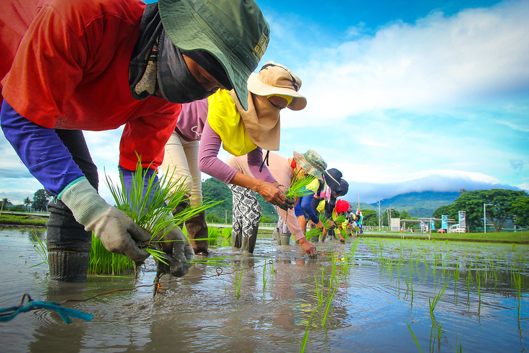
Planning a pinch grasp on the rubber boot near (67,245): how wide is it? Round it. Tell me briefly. Probably around 12 cm.
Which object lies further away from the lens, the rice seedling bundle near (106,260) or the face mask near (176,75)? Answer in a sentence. The rice seedling bundle is further away.
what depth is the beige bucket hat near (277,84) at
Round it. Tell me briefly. 161 cm or so.
